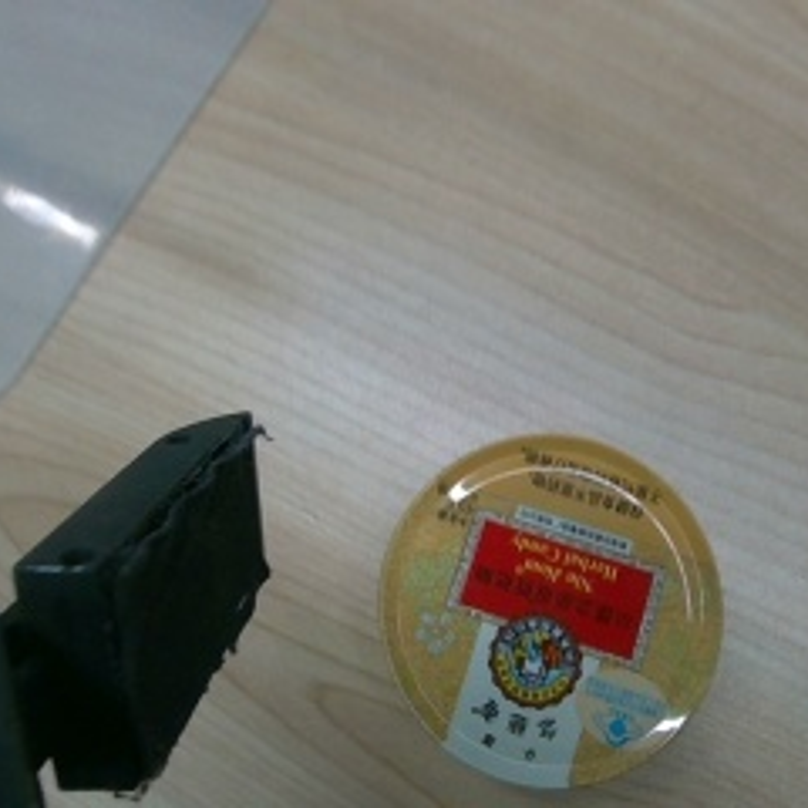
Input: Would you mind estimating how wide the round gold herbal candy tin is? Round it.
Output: approx. 6 cm
